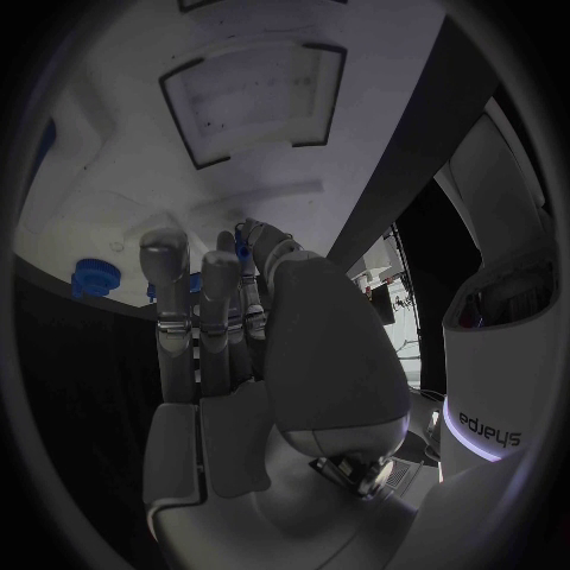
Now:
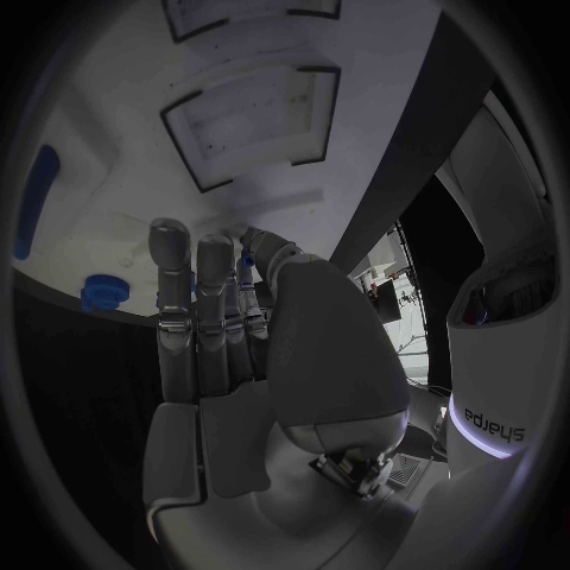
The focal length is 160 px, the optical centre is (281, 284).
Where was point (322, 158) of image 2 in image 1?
[324, 142]
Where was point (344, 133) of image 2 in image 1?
[347, 123]
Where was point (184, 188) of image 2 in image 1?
[180, 168]
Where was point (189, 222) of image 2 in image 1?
[184, 206]
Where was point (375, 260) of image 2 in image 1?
[371, 263]
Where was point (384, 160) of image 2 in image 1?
[385, 156]
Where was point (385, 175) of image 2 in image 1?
[386, 171]
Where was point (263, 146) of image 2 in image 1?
[263, 125]
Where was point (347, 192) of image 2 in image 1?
[347, 186]
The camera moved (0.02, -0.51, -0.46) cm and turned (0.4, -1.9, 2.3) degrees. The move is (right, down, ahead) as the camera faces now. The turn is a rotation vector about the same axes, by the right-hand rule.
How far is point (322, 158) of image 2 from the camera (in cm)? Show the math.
Match in image 1: (324, 142)
Lens distortion: too large to triangulate
Estimated depth: about 7.2 cm
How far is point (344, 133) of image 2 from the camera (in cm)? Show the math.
Match in image 1: (347, 123)
Lens distortion: too large to triangulate
Estimated depth: about 7.6 cm
